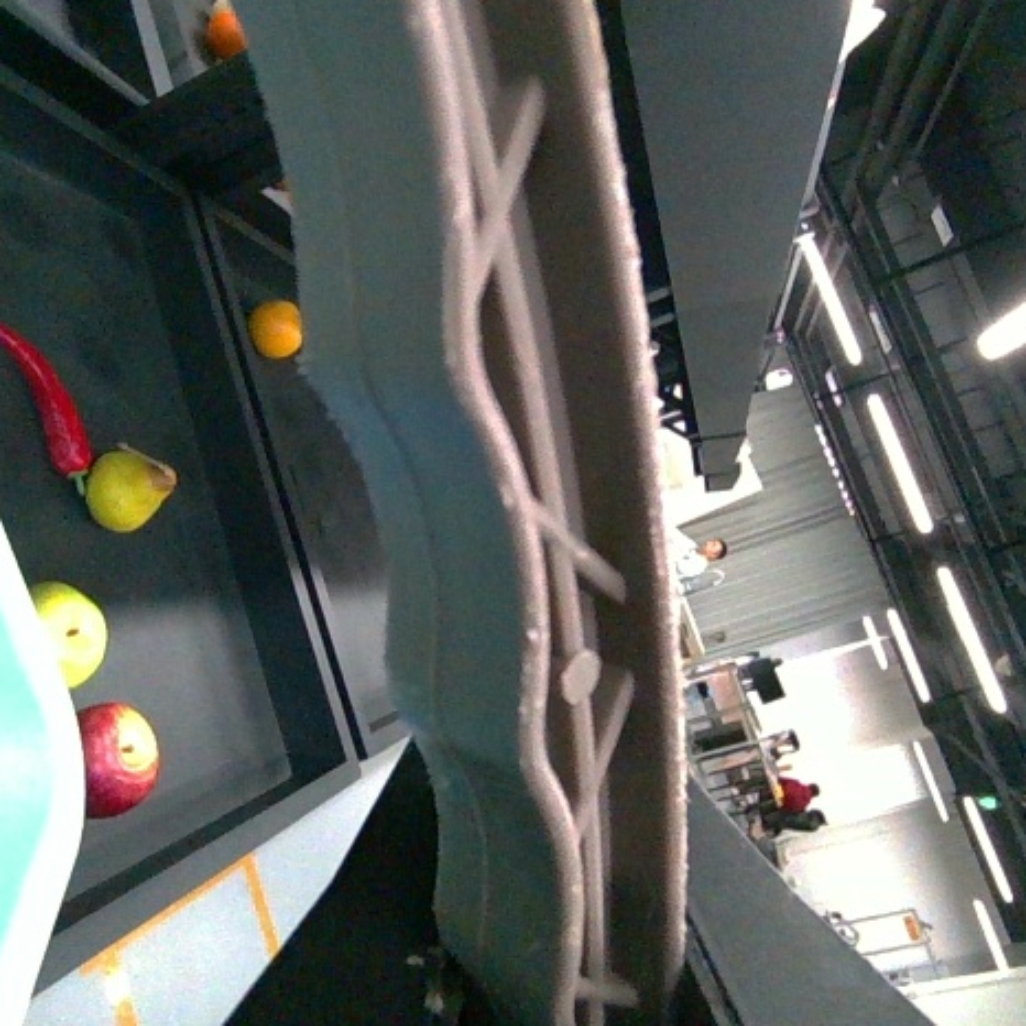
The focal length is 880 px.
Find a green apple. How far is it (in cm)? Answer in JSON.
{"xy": [75, 624], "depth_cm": 61.4}
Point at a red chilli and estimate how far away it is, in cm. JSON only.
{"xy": [71, 452], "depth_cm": 72.8}
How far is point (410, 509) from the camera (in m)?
0.066
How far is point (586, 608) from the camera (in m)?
0.067
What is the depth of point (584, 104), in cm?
6.1
